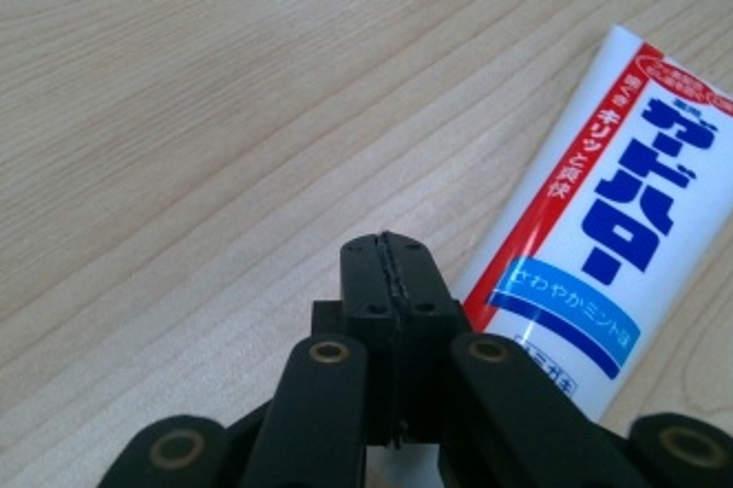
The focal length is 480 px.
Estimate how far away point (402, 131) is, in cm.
15.0
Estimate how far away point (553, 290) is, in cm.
11.8
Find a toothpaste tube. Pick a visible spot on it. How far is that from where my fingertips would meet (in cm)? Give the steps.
Where the fingertips would meet: pixel (370, 279), depth ≈ 11.4 cm
Toothpaste tube: pixel (603, 235), depth ≈ 12.1 cm
Forward = object depth - fingertip depth = 12.1 - 11.4 = 0.7 cm
Right of the fingertips ≈ 6.0 cm
Down from the fingertips ≈ -1.1 cm
Total distance = √(forward² + right² + down²) = √(0.7² + 6.0² + (-1.1)²) = 6.1 cm
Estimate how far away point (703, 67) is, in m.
0.158
